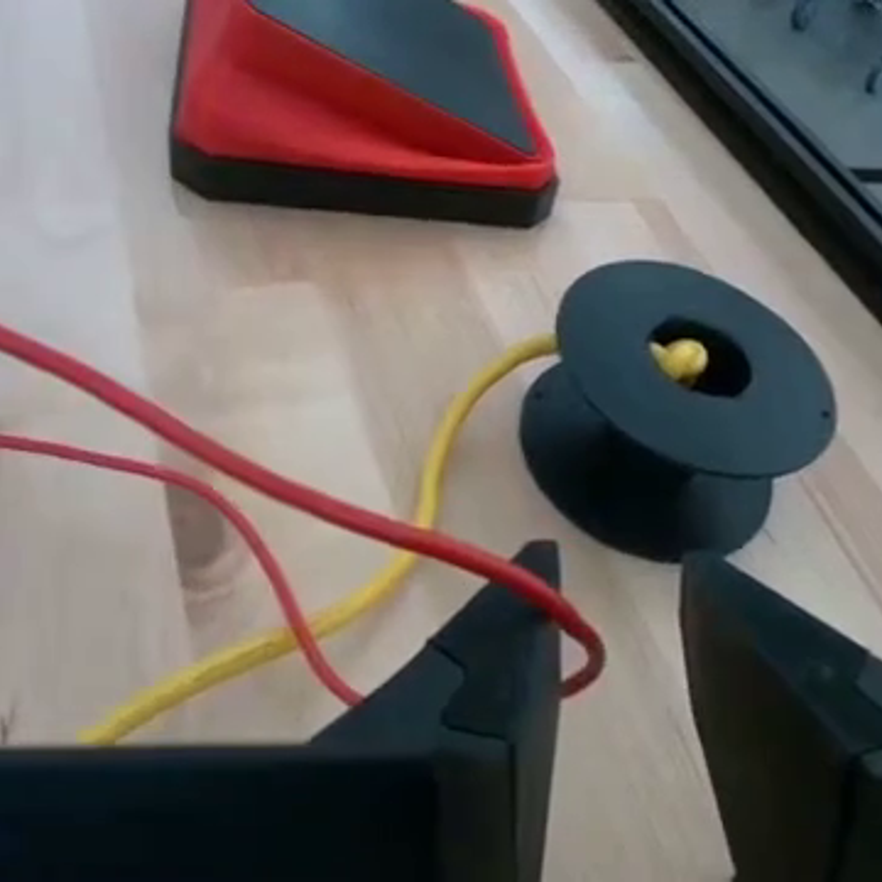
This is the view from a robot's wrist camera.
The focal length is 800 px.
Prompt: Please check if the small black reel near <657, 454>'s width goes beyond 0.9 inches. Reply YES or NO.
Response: YES

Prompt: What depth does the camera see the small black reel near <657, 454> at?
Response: That's 15.8 centimetres.

